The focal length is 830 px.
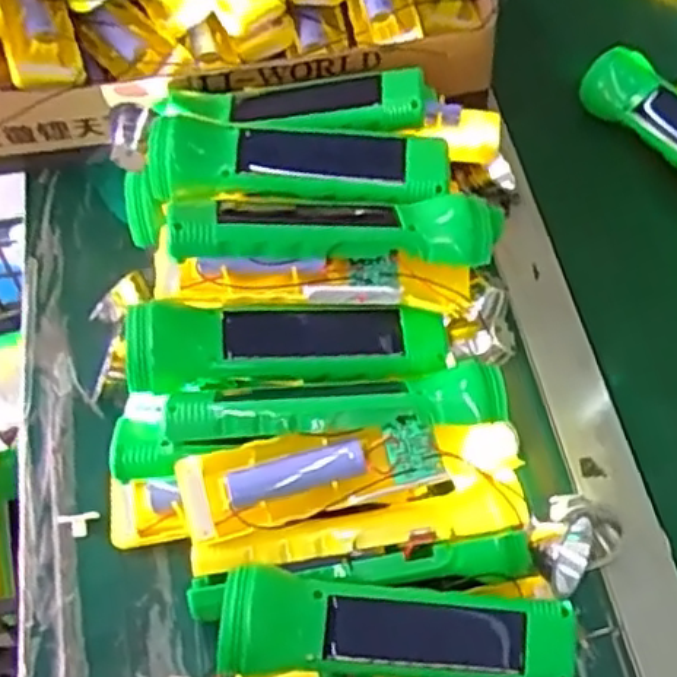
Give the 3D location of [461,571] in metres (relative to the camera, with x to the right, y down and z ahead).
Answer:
(0.060, 0.113, 0.393)

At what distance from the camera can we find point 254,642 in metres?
0.374

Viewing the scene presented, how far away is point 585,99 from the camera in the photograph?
24.49 inches

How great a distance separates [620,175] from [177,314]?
38.7cm

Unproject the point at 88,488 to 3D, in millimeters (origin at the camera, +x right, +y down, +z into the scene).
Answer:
(-133, 81, 452)

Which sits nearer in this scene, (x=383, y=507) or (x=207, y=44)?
(x=383, y=507)

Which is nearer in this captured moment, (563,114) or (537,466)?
(537,466)

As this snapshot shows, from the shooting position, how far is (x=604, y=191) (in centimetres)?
65.8

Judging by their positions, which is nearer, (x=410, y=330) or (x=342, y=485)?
(x=342, y=485)

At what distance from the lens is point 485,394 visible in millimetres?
406

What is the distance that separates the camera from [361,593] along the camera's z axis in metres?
0.380

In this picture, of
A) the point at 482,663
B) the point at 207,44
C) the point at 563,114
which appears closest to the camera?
the point at 482,663

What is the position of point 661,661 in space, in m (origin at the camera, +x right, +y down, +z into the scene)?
(0.163, 0.163, 0.400)

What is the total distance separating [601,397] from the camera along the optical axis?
499 millimetres

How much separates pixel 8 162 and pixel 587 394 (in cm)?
40.4

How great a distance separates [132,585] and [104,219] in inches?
9.82

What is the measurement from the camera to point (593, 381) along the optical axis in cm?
51.2

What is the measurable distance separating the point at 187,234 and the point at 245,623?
0.187 m

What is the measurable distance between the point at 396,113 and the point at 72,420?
259 mm

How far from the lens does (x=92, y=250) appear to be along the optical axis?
0.562 metres

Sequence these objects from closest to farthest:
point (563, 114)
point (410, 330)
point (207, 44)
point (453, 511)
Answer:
1. point (453, 511)
2. point (410, 330)
3. point (207, 44)
4. point (563, 114)

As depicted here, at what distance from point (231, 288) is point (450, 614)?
0.198 metres

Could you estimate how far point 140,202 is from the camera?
1.700ft
